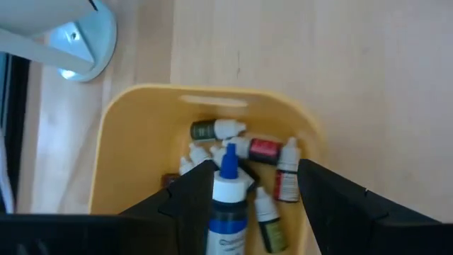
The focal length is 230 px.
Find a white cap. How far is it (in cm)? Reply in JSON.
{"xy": [228, 127], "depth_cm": 18.9}
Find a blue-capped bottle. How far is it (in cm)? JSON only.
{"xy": [225, 244], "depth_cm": 16.2}
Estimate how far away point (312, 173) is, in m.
0.088
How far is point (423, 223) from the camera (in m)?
0.049
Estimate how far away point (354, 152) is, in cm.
17.5
